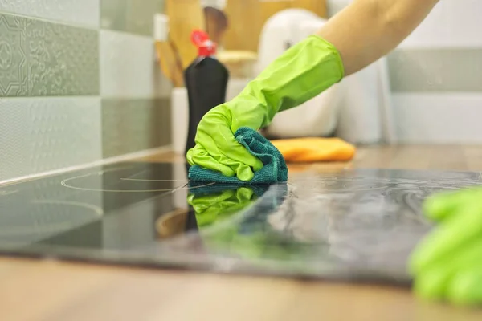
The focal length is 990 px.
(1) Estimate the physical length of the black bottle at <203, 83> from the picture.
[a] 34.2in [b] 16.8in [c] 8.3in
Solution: c
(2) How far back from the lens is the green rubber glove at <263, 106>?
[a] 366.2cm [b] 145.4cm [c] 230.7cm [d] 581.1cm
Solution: b
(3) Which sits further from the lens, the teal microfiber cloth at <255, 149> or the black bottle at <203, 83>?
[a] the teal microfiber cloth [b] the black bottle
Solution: b
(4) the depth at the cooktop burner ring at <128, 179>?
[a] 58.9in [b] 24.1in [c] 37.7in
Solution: a
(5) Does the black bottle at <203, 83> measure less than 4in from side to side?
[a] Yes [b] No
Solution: a
